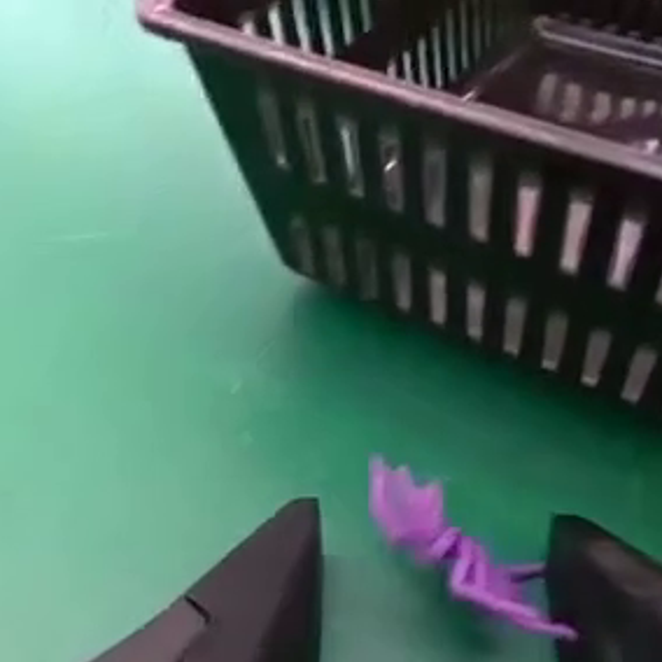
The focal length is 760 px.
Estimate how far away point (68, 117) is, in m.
0.188
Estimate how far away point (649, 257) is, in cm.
9.3
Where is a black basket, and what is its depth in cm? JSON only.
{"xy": [602, 157], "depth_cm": 8.2}
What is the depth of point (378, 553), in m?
0.114
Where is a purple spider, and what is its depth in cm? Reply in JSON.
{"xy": [444, 555], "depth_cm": 11.0}
